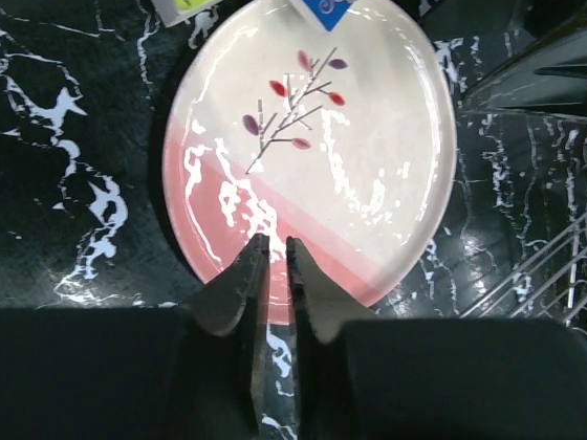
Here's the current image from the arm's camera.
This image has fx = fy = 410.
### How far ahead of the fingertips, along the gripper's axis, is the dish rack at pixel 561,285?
approx. 131 mm

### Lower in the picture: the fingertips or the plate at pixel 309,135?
the fingertips

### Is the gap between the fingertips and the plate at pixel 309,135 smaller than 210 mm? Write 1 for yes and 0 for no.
1

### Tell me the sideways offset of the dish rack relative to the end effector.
right: 306 mm

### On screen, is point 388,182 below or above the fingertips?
above

